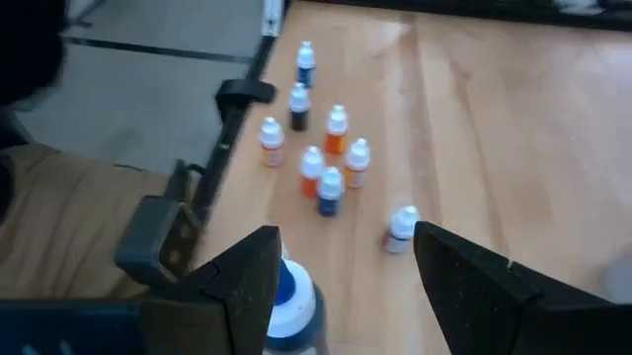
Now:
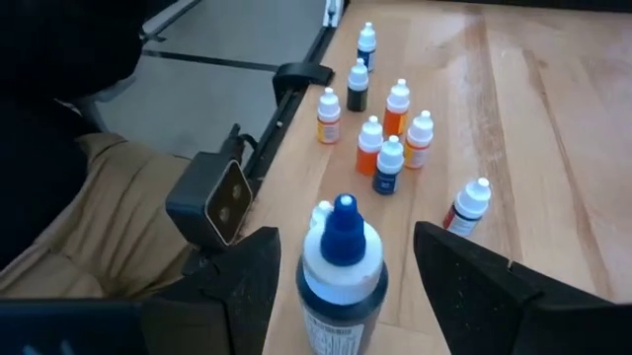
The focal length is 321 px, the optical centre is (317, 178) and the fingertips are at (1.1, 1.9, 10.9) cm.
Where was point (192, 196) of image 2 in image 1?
[142, 246]
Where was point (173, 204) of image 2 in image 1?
[123, 256]
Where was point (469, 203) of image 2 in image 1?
[400, 226]
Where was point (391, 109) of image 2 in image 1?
[331, 132]
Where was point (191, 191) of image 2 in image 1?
[140, 241]
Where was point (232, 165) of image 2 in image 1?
[180, 208]
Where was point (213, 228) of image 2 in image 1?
[165, 271]
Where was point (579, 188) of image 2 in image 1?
[494, 199]
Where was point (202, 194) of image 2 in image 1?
[153, 242]
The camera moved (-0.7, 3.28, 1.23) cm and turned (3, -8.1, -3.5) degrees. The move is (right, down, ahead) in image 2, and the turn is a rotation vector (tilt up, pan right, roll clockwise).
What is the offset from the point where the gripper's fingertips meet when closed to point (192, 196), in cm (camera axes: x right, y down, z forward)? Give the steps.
In image 1: (142, 246)
Lens distortion: small
Without the rotation = (142, 246) rotated by (-3, 8.1, 3.5) degrees = (191, 250)
Shift in y = 250 - 196 = 54 px
Pixels from centre = 250 - 178 = 72 px
Depth = (focal length × move down - pixels from centre × move ahead) / shift = (321 × 3.28 - 72 × 1.23) / 54 = (1052.88 - 88.56) / 54 = 964.32 / 54 = 17.9 cm
Right of the camera = (x - centre x) × depth / focal length = (192 - 317) × 17.9 / 321 = -7.0 cm
Down from the camera = (y - centre y) × depth / focal length = (196 - 178) × 17.9 / 321 = 1.0 cm
Offset = (right, down, depth) - fingertips = (-7.0, 1.0, 17.9) - (1.1, 1.9, 10.9) = (-8.1, -0.9, 7.0) cm
Is that point where the fingertips would close? no
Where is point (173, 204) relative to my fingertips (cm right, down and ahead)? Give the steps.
In image 1: (123, 256)
Lens distortion: small
Without the rotation = (123, 256) rotated by (-3, 8.1, 3.5) degrees = (174, 258)
Shift in y = 258 - 204 = 54 px
Pixels from centre = 258 - 178 = 80 px
Depth = (focal length × move down - pixels from centre × move ahead) / shift = (321 × 3.28 - 80 × 1.23) / 54 = (1052.88 - 98.4) / 54 = 954.48 / 54 = 17.7 cm
Right of the camera = (x - centre x) × depth / focal length = (173 - 317) × 17.7 / 321 = -7.9 cm
Down from the camera = (y - centre y) × depth / focal length = (204 - 178) × 17.7 / 321 = 1.4 cm
Offset = (right, down, depth) - fingertips = (-7.9, 1.4, 17.7) - (1.1, 1.9, 10.9) = (-9.0, -0.5, 6.8) cm
Is that point where the fingertips would close? no
